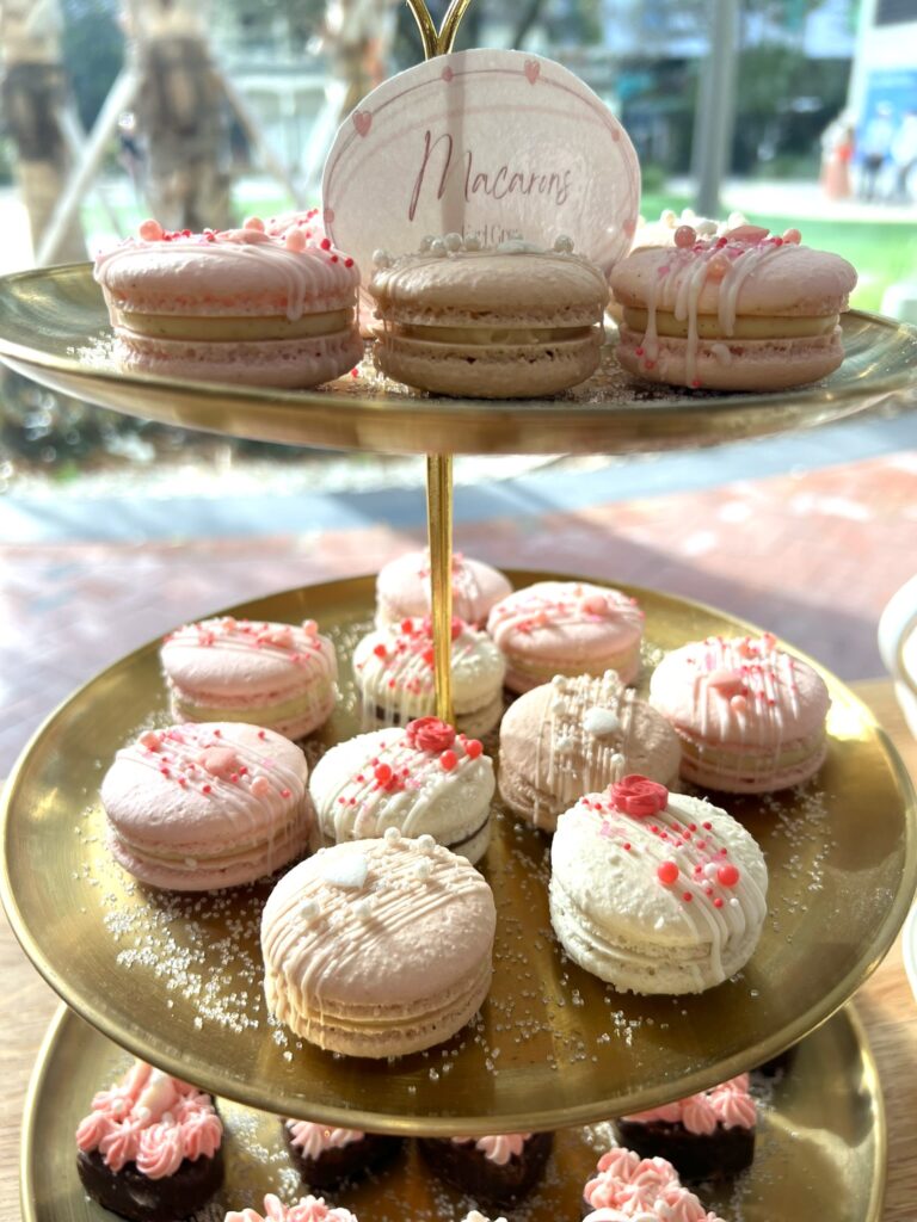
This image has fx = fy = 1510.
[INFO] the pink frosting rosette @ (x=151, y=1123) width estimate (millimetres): 34
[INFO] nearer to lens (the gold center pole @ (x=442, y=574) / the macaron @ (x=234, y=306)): macaron
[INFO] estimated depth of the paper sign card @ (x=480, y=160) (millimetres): 316
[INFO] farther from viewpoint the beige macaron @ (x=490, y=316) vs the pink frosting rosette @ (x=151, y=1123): pink frosting rosette
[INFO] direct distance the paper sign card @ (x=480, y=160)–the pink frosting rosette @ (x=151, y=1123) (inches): 9
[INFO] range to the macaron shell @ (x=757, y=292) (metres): 0.29
